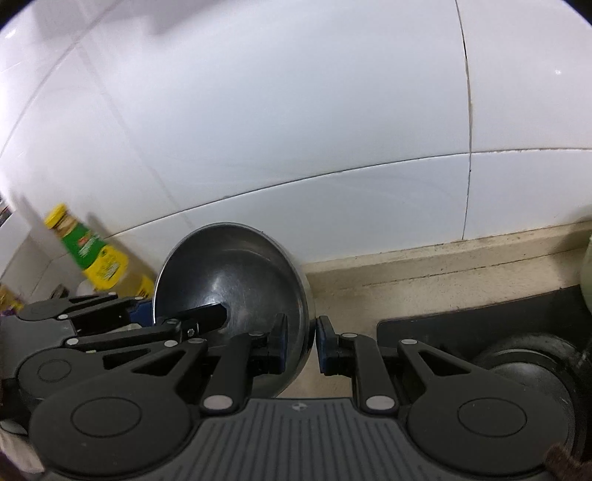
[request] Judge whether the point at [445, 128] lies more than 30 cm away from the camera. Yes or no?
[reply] No
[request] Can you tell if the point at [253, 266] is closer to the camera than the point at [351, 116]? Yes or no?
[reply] Yes
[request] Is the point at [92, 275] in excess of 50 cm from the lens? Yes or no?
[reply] No
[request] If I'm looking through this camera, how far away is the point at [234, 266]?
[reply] 17.0 cm
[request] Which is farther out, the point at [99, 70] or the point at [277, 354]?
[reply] The point at [99, 70]
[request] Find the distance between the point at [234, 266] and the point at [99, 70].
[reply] 24.4 cm
